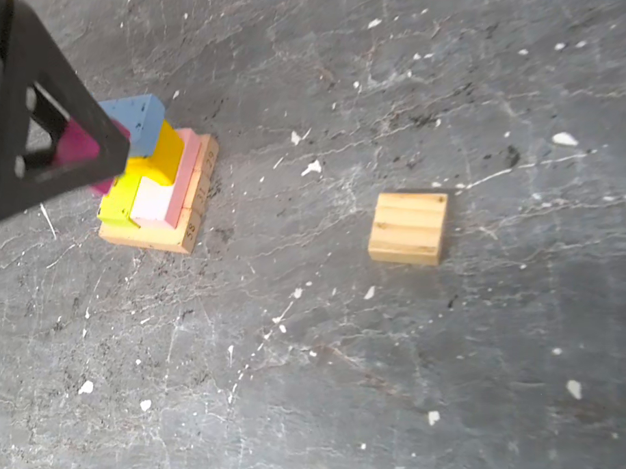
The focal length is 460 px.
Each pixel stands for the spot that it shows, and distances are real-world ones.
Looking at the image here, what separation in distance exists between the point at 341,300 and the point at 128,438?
149 millimetres

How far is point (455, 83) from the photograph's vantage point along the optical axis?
0.289m

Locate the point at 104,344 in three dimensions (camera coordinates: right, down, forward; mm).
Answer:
(-140, 69, 286)

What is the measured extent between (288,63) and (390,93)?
0.073 m

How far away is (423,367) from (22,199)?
0.190 metres

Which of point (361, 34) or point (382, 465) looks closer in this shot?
point (382, 465)

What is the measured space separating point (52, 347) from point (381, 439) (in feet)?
0.758

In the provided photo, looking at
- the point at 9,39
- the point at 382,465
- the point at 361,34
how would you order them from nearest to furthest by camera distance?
1. the point at 9,39
2. the point at 382,465
3. the point at 361,34

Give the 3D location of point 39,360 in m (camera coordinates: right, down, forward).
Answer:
(-0.201, 0.087, 0.297)

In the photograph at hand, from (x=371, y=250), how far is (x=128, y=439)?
17.5 centimetres

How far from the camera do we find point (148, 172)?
27.1cm

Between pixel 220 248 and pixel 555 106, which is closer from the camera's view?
pixel 555 106

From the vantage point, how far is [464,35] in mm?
299

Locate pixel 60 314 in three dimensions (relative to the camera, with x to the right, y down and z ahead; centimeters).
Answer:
(-18.6, 5.4, 30.7)

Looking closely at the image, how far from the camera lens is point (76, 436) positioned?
10.39 inches

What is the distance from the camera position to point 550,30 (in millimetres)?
286

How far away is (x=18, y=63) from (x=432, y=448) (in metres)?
0.219

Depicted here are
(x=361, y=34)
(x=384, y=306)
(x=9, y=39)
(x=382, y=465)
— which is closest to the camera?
(x=9, y=39)

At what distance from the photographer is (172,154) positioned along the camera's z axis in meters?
0.278

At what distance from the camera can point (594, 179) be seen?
0.253 metres

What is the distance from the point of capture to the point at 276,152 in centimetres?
30.5

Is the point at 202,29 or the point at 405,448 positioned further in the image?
the point at 202,29

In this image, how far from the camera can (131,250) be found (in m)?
0.310
